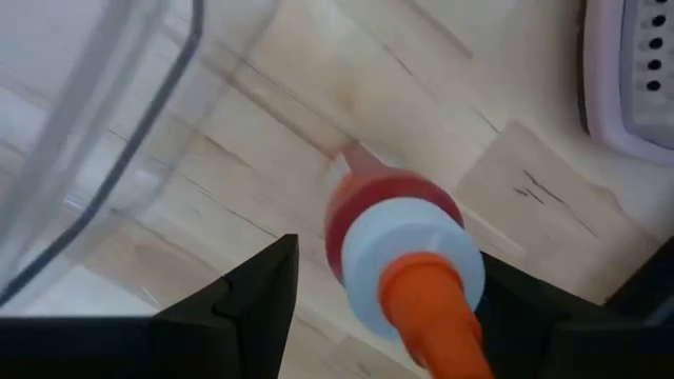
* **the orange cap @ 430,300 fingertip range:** 53 millimeters
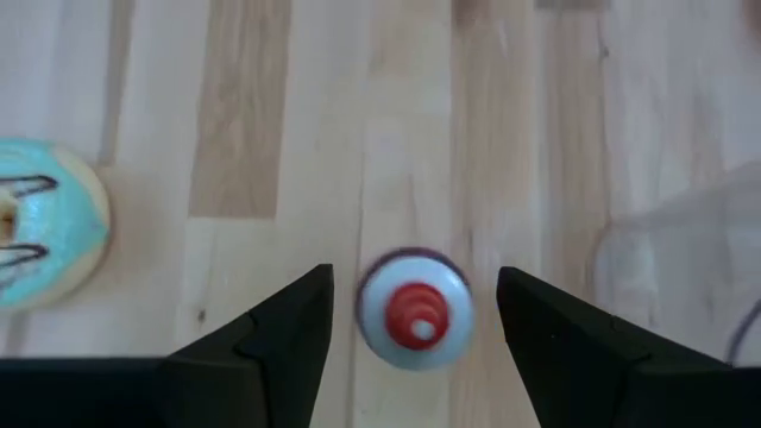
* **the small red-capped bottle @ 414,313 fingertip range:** 24 millimeters
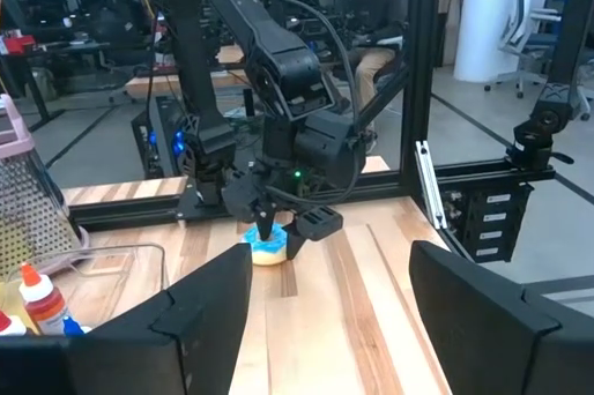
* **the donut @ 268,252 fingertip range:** 447 millimeters
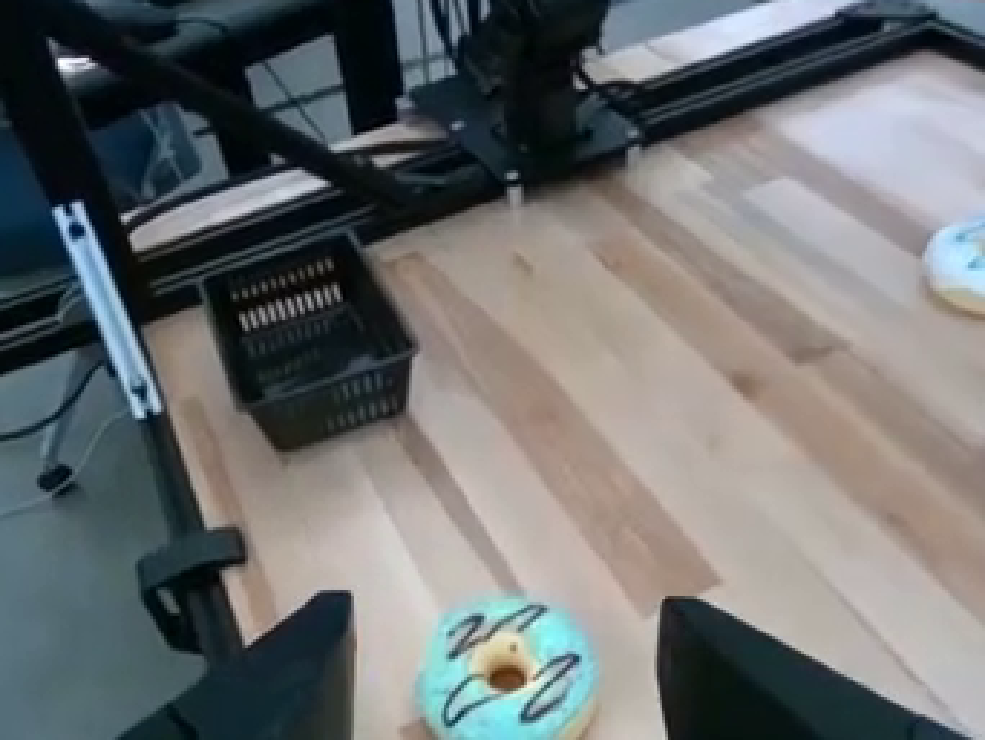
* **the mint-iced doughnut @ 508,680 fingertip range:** 323 millimeters
